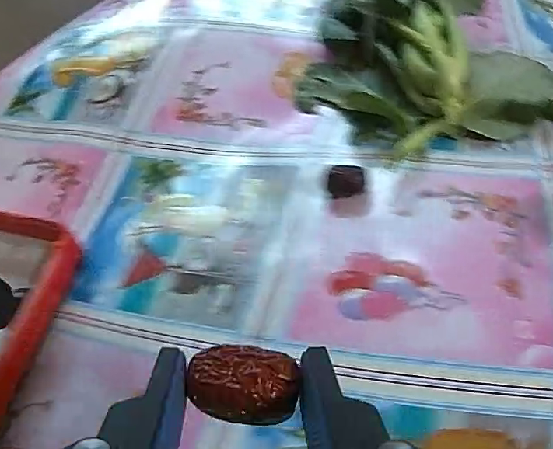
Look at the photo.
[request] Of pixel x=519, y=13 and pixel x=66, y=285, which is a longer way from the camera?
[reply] Comparing pixel x=66, y=285 and pixel x=519, y=13, the more distant object is pixel x=519, y=13.
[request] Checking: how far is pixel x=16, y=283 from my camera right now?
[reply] Pixel x=16, y=283 appears at a camera distance of 26 cm.
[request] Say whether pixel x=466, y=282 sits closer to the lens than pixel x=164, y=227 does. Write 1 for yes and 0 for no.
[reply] 1
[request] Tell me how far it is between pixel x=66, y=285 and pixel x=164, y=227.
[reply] The straight-line distance between pixel x=66, y=285 and pixel x=164, y=227 is 7 cm.
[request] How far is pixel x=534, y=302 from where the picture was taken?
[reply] In camera coordinates, pixel x=534, y=302 has a depth of 19 cm.
